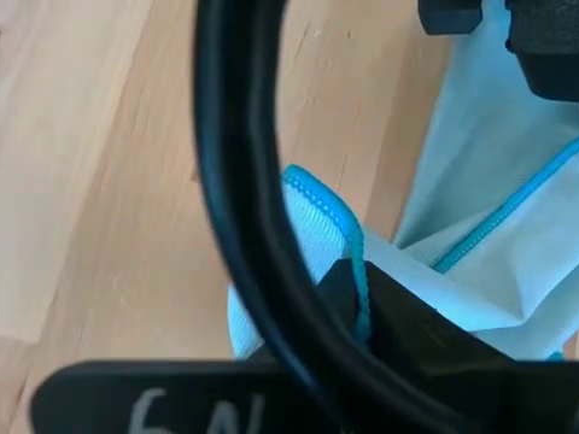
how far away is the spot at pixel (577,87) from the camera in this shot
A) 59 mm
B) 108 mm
B
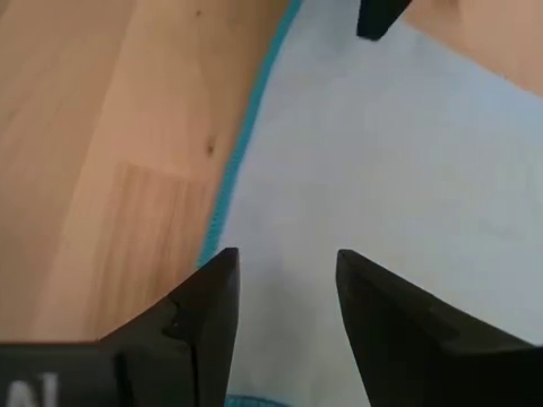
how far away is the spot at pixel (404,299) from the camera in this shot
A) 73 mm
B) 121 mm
A
